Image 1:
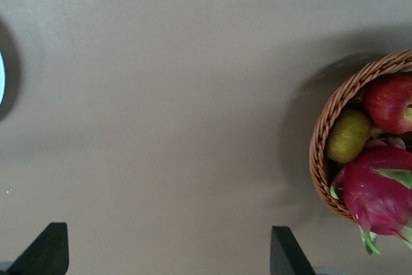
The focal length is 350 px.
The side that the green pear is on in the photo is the right.
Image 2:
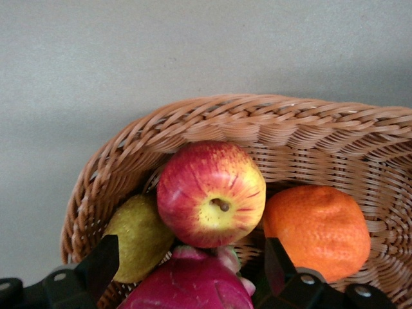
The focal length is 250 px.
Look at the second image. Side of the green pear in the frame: left.
